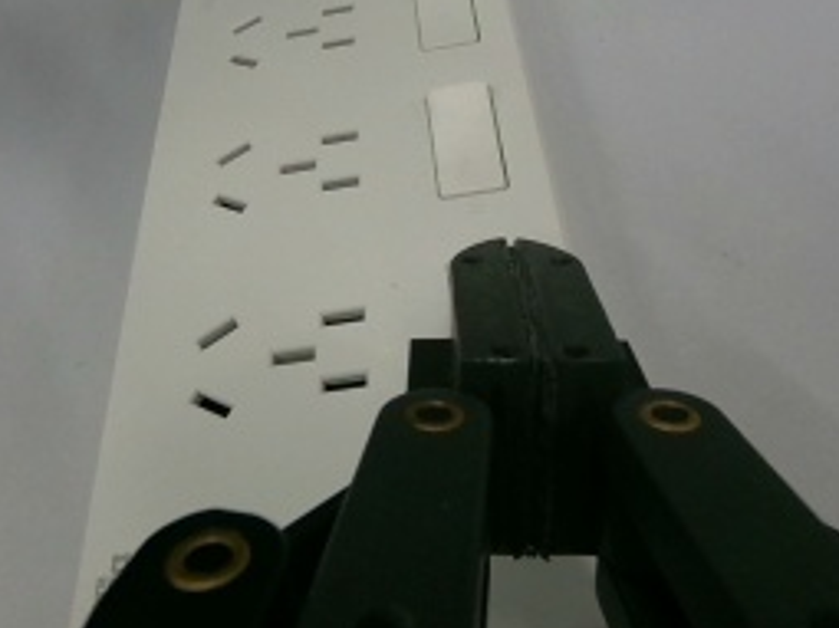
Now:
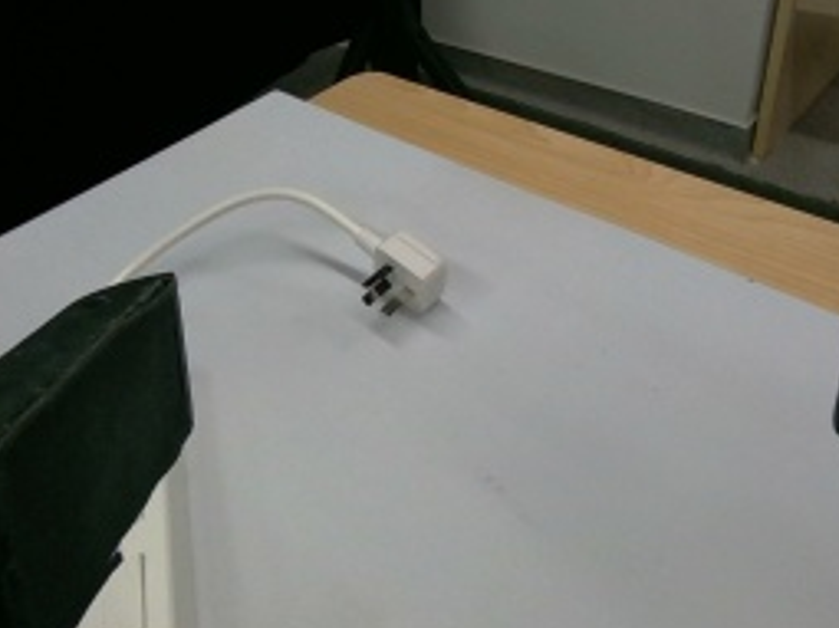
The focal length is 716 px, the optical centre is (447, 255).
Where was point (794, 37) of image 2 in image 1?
out of view
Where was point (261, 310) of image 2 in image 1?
out of view
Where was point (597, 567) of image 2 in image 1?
out of view
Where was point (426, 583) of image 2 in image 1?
out of view
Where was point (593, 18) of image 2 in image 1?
out of view
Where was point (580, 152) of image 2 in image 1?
out of view
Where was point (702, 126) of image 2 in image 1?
out of view
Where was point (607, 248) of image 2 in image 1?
out of view
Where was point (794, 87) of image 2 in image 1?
out of view
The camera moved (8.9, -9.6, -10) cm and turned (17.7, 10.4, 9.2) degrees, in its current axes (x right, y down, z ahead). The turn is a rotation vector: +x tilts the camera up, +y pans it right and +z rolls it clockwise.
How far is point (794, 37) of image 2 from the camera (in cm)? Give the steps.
In image 1: out of view, so can't triangulate
Depth ≈ 133.2 cm
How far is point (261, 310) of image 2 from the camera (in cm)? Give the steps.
In image 1: out of view, so can't triangulate
Depth ≈ 38.7 cm
